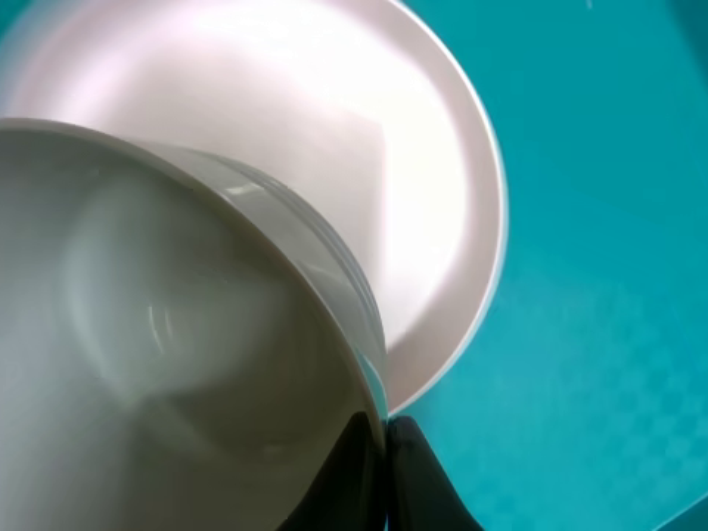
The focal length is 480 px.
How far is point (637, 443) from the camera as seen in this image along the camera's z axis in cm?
23.7

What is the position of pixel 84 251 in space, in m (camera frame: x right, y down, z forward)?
(-0.060, -0.003, 0.110)

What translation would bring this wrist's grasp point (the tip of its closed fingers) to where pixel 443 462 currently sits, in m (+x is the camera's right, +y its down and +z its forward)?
(0.039, 0.063, 0.139)

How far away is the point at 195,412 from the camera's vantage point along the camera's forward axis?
0.119 m

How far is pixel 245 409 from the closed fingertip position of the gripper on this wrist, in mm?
39

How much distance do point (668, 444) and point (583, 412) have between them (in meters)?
0.056

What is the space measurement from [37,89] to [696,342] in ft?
0.984

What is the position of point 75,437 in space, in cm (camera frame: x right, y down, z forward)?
(-6.1, 3.8, 10.9)

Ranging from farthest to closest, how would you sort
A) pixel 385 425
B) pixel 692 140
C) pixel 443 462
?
pixel 443 462
pixel 692 140
pixel 385 425

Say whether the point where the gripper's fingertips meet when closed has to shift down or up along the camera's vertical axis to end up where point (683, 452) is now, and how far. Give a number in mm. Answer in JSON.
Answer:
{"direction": "down", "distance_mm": 65}

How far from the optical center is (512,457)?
0.771 feet

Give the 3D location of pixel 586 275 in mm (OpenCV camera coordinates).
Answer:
(105, 4, 209)

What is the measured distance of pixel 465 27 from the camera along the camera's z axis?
0.178 m

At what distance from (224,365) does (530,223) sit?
142mm

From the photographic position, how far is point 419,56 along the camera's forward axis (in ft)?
0.556

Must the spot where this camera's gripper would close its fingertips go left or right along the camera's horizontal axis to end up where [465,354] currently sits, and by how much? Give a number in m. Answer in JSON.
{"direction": "right", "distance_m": 0.046}

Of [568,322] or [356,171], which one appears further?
[568,322]

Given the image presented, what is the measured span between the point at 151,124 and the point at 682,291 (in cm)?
23.9

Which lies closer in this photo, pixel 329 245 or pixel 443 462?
pixel 329 245

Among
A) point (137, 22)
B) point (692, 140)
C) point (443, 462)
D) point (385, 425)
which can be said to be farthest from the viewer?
point (443, 462)

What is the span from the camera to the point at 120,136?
0.592ft

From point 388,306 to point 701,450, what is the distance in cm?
19.2

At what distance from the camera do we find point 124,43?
0.558 ft

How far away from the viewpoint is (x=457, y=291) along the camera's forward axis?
197 millimetres

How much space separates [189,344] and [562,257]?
0.527ft

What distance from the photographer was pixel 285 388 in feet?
0.379
